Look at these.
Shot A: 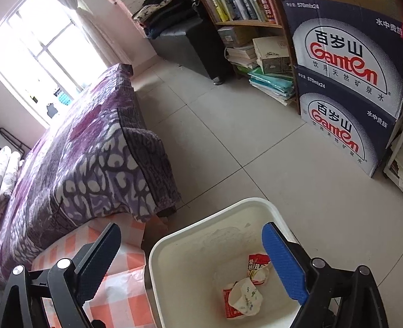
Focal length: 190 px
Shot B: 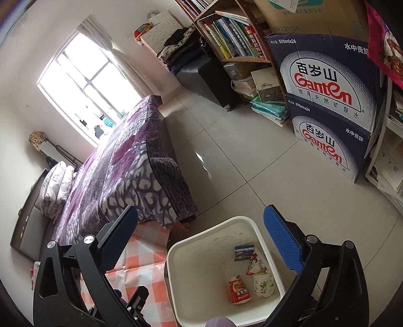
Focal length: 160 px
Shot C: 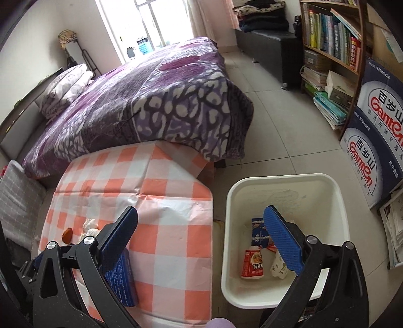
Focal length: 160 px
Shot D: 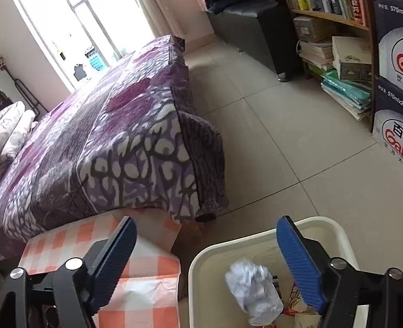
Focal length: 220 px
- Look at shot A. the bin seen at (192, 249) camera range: 32.8 cm
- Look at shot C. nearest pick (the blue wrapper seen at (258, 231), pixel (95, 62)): the blue wrapper seen at (258, 231)
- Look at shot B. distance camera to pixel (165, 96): 218.8 cm
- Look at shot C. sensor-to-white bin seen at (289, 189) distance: 27.4 cm
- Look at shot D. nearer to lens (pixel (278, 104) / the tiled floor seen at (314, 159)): the tiled floor seen at (314, 159)
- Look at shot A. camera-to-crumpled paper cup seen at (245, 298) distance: 32.6 cm
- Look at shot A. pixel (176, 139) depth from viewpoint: 89.6 cm
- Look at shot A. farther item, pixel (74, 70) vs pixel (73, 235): pixel (74, 70)
